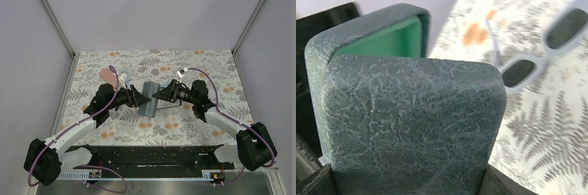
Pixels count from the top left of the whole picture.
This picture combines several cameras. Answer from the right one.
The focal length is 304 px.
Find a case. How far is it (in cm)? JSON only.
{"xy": [406, 144], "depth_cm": 11.5}
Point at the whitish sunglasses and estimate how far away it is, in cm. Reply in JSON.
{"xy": [549, 32], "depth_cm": 34.2}
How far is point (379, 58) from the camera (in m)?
0.106
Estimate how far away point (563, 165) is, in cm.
32.5
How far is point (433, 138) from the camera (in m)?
0.113
